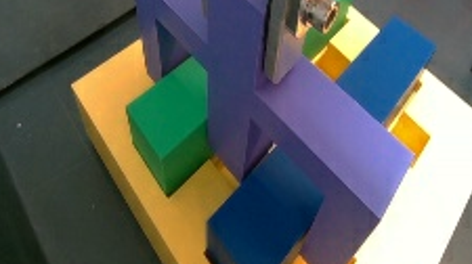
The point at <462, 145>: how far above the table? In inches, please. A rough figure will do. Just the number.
2
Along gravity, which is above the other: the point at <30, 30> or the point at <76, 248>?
point at <30, 30>
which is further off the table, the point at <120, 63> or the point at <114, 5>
point at <120, 63>
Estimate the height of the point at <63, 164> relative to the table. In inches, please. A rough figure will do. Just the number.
0
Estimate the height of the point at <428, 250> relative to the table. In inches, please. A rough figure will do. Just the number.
2
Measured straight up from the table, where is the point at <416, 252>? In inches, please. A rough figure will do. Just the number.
2
